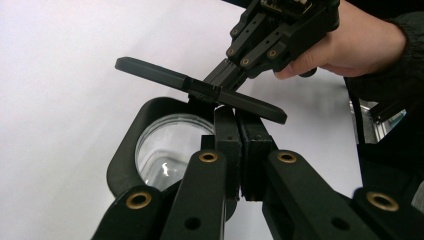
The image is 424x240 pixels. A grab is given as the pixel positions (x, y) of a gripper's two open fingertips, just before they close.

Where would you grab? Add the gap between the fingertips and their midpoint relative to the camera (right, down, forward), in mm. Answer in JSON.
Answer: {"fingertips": [[150, 124], [167, 89]], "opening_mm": 30, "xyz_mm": [-34, -9, 139]}

